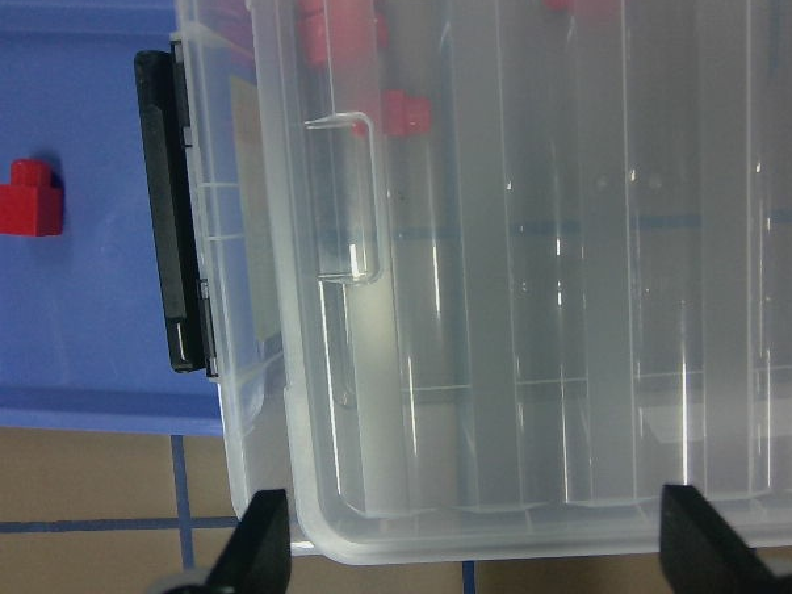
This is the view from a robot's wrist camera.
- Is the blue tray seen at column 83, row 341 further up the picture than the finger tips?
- Yes.
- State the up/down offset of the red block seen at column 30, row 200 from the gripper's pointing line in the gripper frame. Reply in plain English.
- Shift 3.3 inches up to line up.
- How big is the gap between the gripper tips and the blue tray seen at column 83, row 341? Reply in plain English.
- roughly 17.5 inches
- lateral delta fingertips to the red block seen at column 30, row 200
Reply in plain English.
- About 12.1 inches to the left.
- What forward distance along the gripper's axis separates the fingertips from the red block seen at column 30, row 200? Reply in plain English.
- Still 11.8 inches.
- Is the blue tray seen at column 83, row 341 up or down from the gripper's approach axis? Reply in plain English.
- The gripper should go down.
